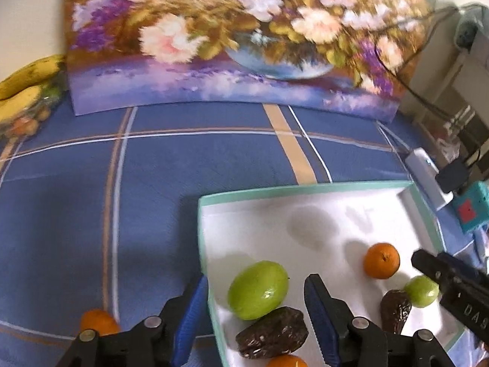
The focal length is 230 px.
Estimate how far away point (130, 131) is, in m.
0.245
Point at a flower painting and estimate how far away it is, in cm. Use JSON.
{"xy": [242, 37], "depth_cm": 23.9}
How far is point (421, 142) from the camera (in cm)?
42.8
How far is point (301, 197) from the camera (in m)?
0.231
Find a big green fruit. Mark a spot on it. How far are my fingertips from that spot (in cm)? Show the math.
Where the fingertips would meet: at (252, 276), depth ≈ 13.1 cm
Big green fruit: at (257, 293), depth ≈ 15.8 cm
Forward = object depth − fingertip depth = 15.8 − 13.1 = 2.7 cm
Right of the fingertips ≈ 0.3 cm
Down from the fingertips ≈ 2.0 cm
Total distance = √(forward² + right² + down²) = √(2.7² + 0.3² + 2.0²) = 3.4 cm
